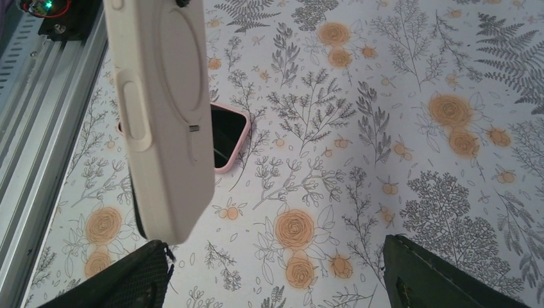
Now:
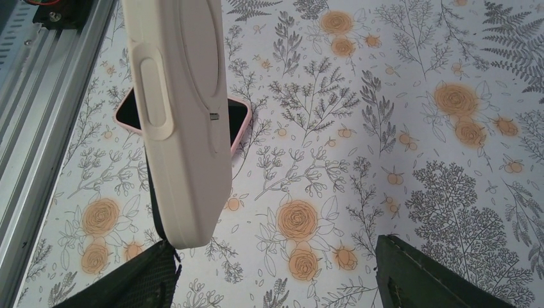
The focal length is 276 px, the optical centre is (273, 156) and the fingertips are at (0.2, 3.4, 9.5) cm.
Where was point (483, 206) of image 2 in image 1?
[476, 216]
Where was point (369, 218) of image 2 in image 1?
[365, 227]
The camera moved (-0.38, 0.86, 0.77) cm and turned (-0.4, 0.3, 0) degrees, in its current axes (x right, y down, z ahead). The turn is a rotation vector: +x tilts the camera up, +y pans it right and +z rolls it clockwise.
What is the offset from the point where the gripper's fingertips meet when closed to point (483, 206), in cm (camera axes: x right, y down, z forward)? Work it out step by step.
Same point in image 1: (476, 216)
Lens distortion: small
Corrected for the turn = (476, 216) rotated by (0.4, -0.3, 0) degrees = (473, 214)
Shift in x = 473 - 483 = -10 px
Pixels from centre = 473 - 273 = 200 px
Depth = (focal length * move right - pixels from centre * move ahead) / shift = (276 * (-0.38) - 200 * 0.77) / (-10) = (-104.88 - 154) / (-10) = -258.88 / (-10) = 25.9 cm
Right of the camera ≈ 20.0 cm
Down from the camera ≈ 4.8 cm
Offset = (right, down, depth) - fingertips = (20.0, 4.8, 25.9) - (0.2, 3.4, 9.5) = (19.8, 1.4, 16.4) cm
Between the fingers? no
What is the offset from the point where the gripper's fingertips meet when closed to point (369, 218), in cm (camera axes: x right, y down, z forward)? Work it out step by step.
Same point in image 1: (365, 227)
Lens distortion: small
Corrected for the turn = (365, 227) rotated by (0.4, -0.3, 0) degrees = (363, 225)
Shift in y = 225 - 218 = 7 px, too small to triangulate
Depth by eye ≈ 26.2 cm
Right of the camera = (x - centre x) * depth / focal length = (369 - 273) * 26.2 / 276 = 9.1 cm
Down from the camera = (y - centre y) * depth / focal length = (218 - 156) * 26.2 / 276 = 5.9 cm
Offset = (right, down, depth) - fingertips = (9.1, 5.9, 26.2) - (0.2, 3.4, 9.5) = (8.9, 2.5, 16.7) cm
Between the fingers? no
